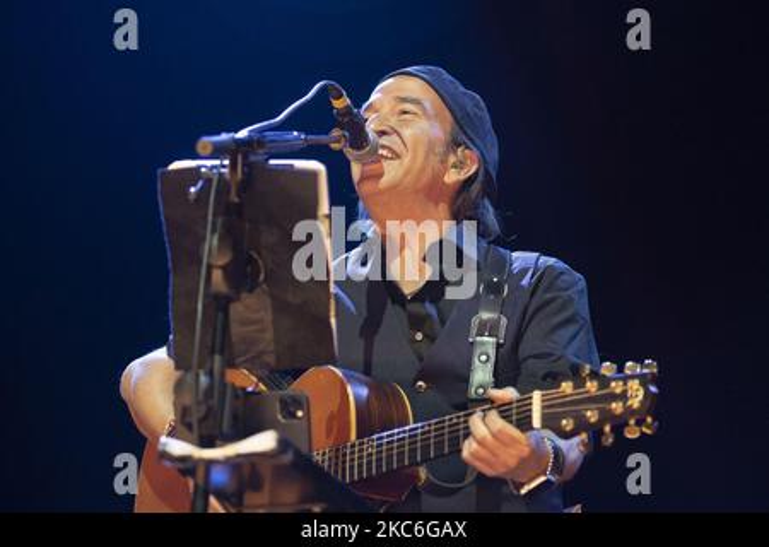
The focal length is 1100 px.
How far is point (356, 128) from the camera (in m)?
2.889
